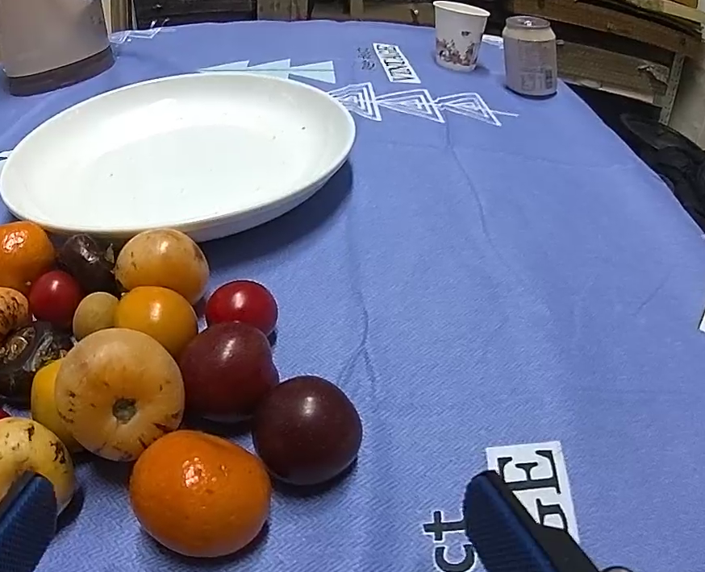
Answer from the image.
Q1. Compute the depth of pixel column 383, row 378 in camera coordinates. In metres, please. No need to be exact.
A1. About 0.22 metres

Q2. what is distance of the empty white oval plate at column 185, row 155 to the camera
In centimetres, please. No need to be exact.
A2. About 36 centimetres

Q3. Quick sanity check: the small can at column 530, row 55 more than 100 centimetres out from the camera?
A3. No

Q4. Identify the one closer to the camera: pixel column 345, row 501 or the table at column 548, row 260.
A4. Pixel column 345, row 501

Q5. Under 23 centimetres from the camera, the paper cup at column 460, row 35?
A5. No

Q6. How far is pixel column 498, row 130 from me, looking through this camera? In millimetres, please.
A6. About 448 millimetres

